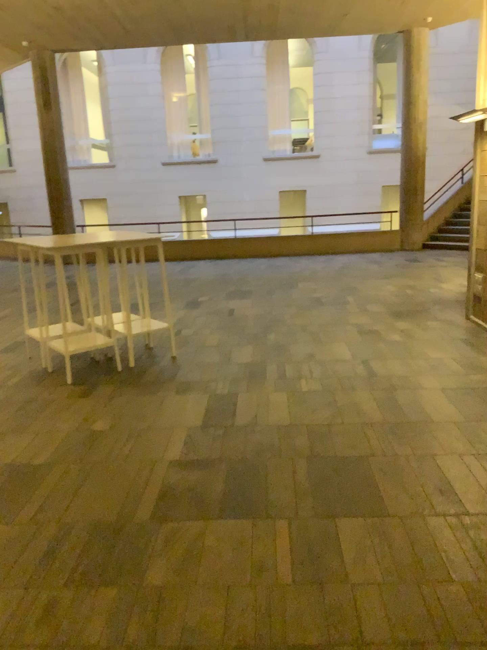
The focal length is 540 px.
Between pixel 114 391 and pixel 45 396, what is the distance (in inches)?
21.5

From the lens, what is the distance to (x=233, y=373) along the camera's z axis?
4.68 meters

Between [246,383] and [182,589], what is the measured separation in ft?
7.71

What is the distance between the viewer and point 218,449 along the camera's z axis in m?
3.33

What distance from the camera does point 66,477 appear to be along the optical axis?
3.07 meters

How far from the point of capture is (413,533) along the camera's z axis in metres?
2.44

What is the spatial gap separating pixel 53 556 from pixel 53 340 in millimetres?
2757

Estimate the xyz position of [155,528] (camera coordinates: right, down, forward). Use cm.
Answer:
(-42, 100, 257)

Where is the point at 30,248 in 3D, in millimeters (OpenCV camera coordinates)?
(-1726, -561, 4418)

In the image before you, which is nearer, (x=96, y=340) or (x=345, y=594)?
(x=345, y=594)

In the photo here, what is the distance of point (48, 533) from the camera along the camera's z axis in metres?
2.57

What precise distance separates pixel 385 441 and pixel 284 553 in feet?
4.00

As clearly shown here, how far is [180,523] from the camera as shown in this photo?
8.55 ft

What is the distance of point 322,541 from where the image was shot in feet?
7.93

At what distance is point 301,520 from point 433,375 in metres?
2.27

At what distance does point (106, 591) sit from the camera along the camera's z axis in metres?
2.17

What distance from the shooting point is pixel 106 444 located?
11.3 ft

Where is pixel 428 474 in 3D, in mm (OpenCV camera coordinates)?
(1003, 844, 2922)

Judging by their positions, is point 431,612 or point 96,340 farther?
point 96,340

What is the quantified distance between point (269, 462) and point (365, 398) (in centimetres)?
117
